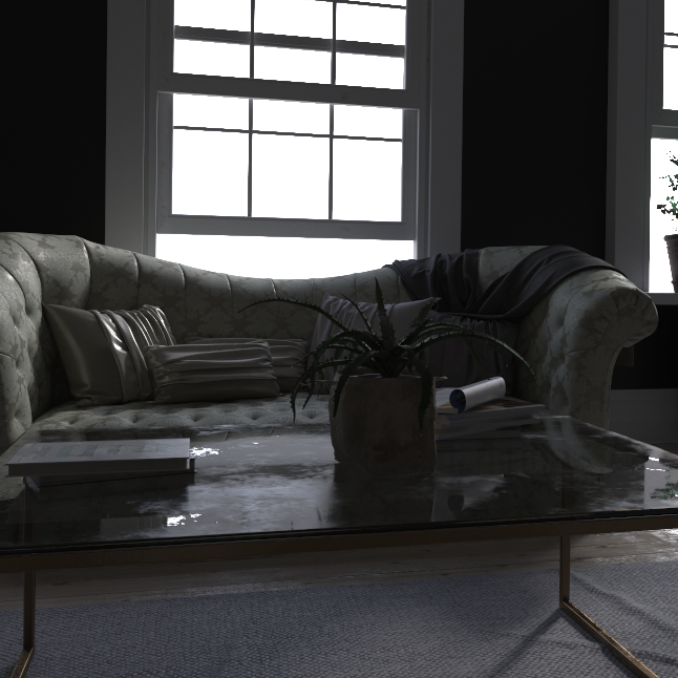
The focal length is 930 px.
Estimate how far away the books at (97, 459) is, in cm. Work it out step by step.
Opposite edges: (8, 461), (188, 455)
True size ≈ 34.1 cm
Apparent size = √((188 - 8)² + (461 - 455)²) = 180 px
Distance from the camera = focal length · true size / apparent size = 930 · 34.1 / 180 = 176.2 cm
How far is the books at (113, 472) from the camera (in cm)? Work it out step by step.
Opposite edges: (10, 475), (193, 467)
True size ≈ 36.1 cm
Apparent size = √((193 - 10)² + (475 - 467)²) = 183 px
Distance from the camera = focal length · true size / apparent size = 930 · 36.1 / 183 = 183.5 cm
